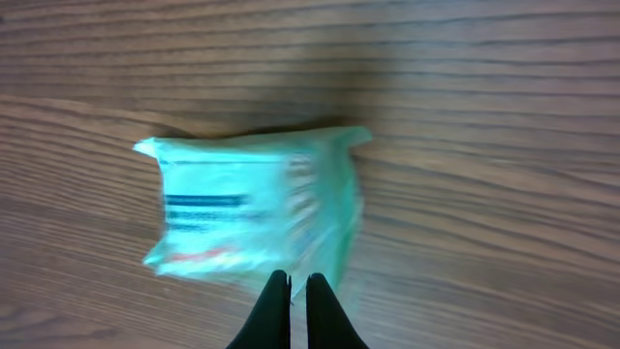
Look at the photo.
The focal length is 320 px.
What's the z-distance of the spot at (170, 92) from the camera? 17.5 cm
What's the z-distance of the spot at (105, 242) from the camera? 21.2 cm
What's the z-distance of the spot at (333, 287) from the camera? 18.6 cm
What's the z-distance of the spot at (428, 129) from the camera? 15.6 cm
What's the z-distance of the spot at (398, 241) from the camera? 17.5 cm
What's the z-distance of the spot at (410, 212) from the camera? 16.9 cm
